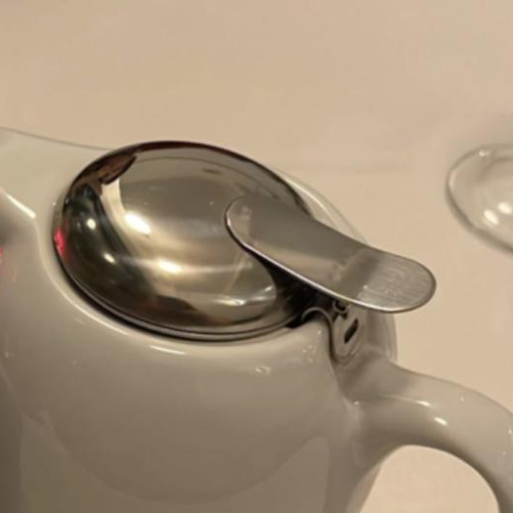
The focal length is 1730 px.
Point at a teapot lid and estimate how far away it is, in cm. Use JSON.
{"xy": [215, 247], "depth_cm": 44.1}
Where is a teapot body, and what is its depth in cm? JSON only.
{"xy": [149, 440], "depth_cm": 42.9}
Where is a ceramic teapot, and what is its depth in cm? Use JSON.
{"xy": [197, 387], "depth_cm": 42.6}
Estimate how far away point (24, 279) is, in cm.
45.0
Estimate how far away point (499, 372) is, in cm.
60.1
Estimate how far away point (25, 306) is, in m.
0.446
